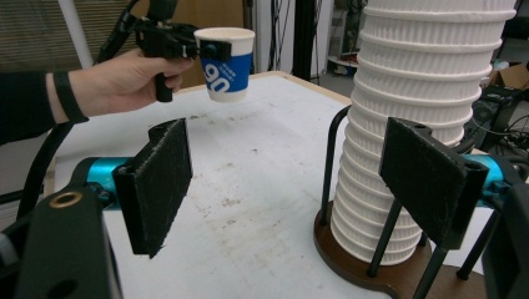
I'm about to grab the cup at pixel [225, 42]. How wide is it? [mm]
~64 millimetres
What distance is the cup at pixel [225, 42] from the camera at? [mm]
~338 millimetres
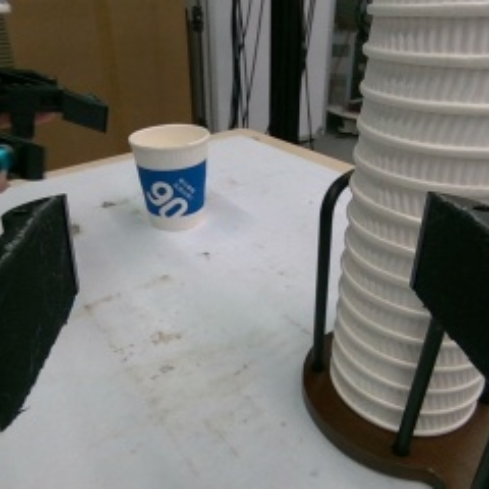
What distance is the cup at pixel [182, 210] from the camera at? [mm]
~443 millimetres
